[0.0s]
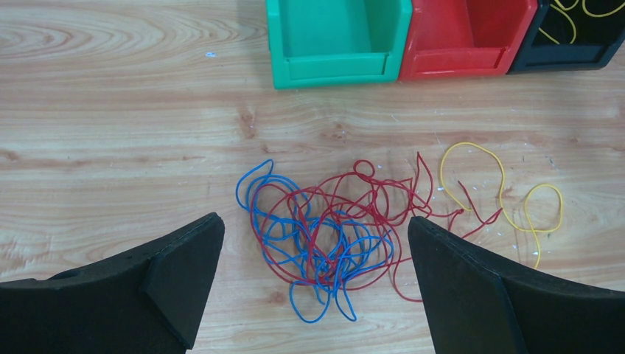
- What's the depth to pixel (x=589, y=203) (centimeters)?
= 35.4
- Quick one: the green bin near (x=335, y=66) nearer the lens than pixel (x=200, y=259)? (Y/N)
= N
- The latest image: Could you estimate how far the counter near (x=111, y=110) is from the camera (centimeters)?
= 29.8
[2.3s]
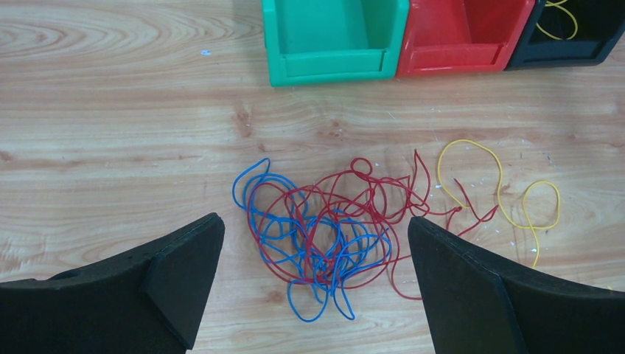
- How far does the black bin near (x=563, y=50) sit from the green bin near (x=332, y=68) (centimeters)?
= 24.7
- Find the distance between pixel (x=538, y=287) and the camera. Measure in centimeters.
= 6.8
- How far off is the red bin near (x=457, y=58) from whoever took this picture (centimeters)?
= 30.9
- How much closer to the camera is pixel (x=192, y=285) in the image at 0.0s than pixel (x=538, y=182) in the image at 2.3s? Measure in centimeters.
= 23.5
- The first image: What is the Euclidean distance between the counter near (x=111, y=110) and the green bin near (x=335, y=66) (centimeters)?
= 21.5
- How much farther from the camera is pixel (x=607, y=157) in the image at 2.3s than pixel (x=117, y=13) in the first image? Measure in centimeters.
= 5.4
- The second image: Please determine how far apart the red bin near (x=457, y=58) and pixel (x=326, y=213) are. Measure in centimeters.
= 19.8
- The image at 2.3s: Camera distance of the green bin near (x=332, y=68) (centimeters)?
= 29.4
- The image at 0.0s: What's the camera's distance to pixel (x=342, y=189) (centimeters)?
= 31.8
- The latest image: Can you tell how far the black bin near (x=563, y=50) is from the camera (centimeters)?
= 32.8
